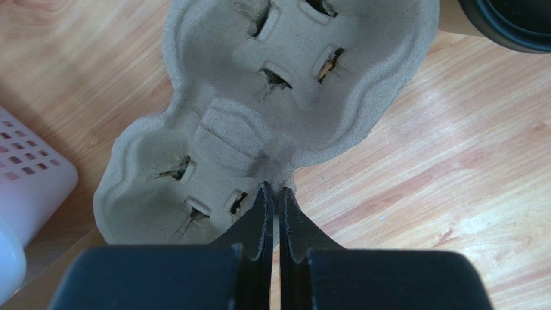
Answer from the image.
Does the TCP fall short of the cup carrier at [258, 97] after 0.02 metres along its heading? yes
Before grasping the cup carrier at [258, 97], should you move the gripper right? no
